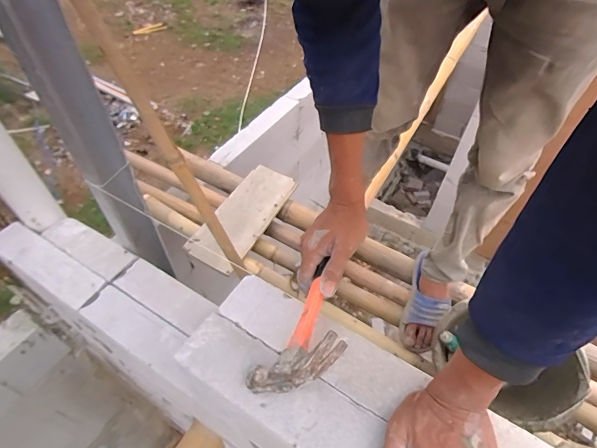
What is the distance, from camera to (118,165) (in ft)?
2.16

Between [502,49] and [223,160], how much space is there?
46.80 inches

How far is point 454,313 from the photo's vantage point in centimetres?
81.8

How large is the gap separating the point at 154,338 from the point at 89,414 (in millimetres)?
1142

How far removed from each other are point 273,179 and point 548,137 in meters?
0.80

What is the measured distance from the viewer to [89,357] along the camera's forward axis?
135.8cm

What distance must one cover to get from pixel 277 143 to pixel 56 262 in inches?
49.78

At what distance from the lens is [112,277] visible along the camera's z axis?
0.75 meters

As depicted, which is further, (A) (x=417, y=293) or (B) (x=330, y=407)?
(A) (x=417, y=293)

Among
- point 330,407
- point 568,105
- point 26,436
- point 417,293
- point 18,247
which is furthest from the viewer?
point 26,436

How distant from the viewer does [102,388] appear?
148.7cm

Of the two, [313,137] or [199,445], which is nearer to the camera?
[199,445]

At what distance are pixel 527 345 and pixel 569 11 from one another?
18.11 inches

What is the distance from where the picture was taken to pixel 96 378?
143.8 centimetres

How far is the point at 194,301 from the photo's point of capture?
28.29 inches

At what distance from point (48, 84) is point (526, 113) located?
0.70 meters

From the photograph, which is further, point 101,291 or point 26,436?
point 26,436

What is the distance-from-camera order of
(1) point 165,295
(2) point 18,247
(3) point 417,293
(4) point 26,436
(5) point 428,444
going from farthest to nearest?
1. (4) point 26,436
2. (3) point 417,293
3. (2) point 18,247
4. (1) point 165,295
5. (5) point 428,444

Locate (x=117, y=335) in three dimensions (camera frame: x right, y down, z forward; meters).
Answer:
(-0.326, 0.201, 0.673)

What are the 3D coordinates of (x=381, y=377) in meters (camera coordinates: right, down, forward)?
(0.099, 0.183, 0.441)

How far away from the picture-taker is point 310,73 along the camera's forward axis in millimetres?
452

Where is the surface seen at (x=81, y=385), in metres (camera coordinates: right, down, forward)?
(-0.798, 0.594, 1.373)

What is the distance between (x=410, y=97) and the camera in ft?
2.28
